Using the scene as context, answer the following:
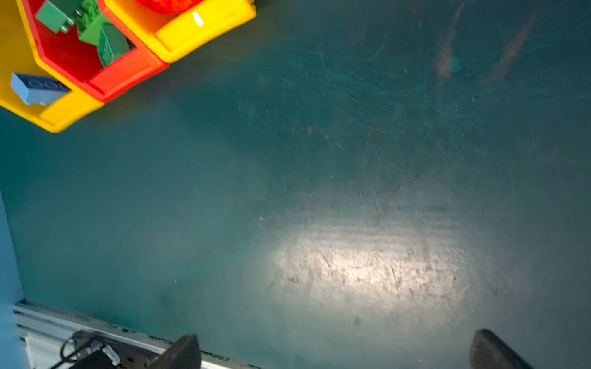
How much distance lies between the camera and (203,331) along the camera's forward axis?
1.320 ft

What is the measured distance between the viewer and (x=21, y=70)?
1.337 ft

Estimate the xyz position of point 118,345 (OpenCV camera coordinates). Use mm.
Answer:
(-282, 245, 476)

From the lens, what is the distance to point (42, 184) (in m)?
0.526

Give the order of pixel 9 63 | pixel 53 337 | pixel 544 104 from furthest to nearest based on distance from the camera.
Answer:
pixel 53 337
pixel 9 63
pixel 544 104

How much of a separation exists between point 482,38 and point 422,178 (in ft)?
0.372

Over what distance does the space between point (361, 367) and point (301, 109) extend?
271mm

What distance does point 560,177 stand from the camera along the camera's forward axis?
7.75 inches

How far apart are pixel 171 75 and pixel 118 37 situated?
2.30 inches

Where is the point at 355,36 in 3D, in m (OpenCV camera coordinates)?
(0.056, -0.126, 0.255)

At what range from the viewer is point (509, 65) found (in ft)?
0.669

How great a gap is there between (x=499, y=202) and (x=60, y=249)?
670 mm

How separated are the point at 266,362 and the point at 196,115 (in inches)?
11.89

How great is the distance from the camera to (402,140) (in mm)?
248

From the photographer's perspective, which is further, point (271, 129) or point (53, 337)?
point (53, 337)

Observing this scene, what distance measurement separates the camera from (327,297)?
1.001 feet

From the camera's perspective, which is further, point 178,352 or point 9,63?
point 9,63

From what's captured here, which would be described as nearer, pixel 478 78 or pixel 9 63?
pixel 478 78

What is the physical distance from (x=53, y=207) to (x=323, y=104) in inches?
20.18

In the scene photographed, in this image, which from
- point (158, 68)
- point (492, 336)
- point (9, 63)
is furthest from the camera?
point (9, 63)

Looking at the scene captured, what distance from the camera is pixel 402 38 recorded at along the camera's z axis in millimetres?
237

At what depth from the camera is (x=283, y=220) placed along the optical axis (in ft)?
1.040

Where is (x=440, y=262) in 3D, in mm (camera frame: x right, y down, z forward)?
(136, 68, 246)
